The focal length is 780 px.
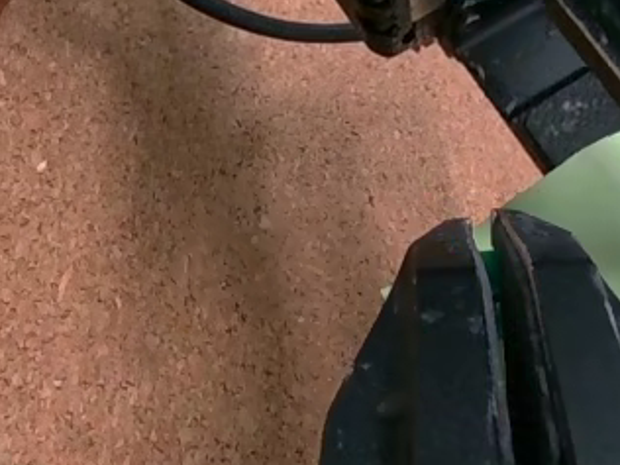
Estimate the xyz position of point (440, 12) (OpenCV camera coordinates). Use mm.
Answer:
(23, -39, 134)

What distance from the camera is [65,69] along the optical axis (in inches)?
7.29

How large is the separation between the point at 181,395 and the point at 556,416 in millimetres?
115

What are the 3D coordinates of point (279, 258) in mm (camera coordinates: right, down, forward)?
(-7, 6, 199)

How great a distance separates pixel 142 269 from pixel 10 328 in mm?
31

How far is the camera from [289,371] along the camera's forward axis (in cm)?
18.5

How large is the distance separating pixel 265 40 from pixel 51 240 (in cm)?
10.1

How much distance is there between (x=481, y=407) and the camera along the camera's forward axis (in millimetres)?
64

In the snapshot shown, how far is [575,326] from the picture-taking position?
70 millimetres

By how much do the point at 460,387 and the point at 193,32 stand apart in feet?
0.567

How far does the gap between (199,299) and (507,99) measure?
8.3cm

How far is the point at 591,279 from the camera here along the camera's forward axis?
74 mm

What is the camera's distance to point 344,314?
0.203m

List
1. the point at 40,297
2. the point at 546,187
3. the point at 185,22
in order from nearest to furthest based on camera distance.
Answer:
the point at 546,187, the point at 40,297, the point at 185,22

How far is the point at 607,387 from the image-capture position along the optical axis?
6.4cm

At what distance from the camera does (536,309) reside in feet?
0.238

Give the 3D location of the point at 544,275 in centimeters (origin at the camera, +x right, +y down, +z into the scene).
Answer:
(2.3, 0.4, 7.5)

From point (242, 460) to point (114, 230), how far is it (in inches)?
2.20

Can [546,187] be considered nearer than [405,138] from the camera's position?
Yes

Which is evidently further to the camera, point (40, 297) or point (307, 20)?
point (307, 20)

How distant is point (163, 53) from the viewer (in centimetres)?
20.6

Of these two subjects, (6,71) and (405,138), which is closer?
(6,71)

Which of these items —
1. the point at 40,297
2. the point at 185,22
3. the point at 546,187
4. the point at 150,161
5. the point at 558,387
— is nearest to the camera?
the point at 558,387
